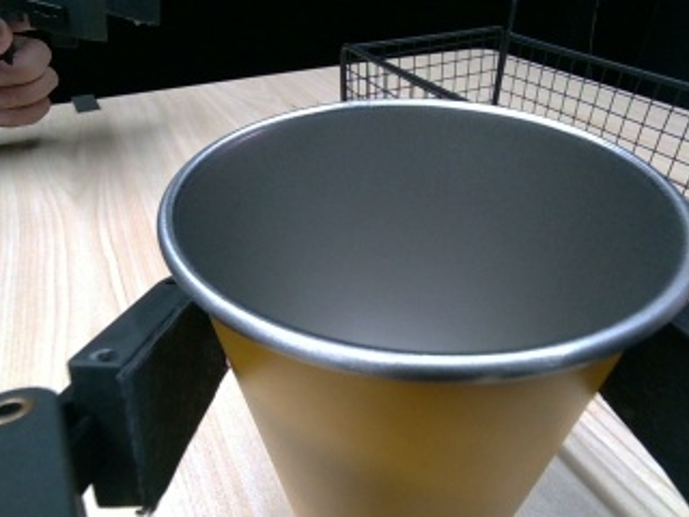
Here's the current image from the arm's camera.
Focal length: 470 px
What distance separates pixel column 69, row 166 from the camera? A rough figure will do. Reply in plain English.
Answer:
I'd say 350 mm.
Looking from the camera, how much further away is pixel column 668, row 44 than the cup at pixel column 420, row 453? A rough figure will do. Reply in plain English.
Answer:
Estimated 1256 mm.
Range to pixel column 250, row 89? A rough figure will do. Reply in plain English.
Answer:
Somewhere near 500 mm.
